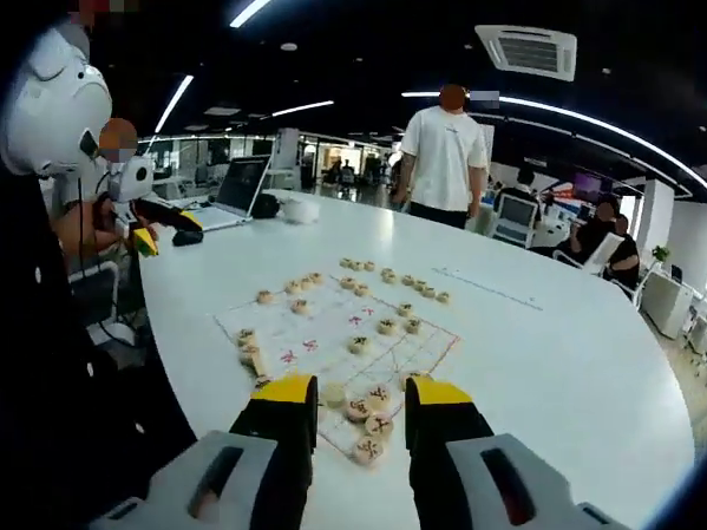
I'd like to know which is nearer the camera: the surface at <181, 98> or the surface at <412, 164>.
The surface at <412, 164> is closer.
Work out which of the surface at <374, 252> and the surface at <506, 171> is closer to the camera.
The surface at <374, 252>, I think.
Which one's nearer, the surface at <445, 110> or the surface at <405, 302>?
Closer: the surface at <405, 302>
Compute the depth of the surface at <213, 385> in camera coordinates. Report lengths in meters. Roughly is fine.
It's roughly 0.2m from the lens.
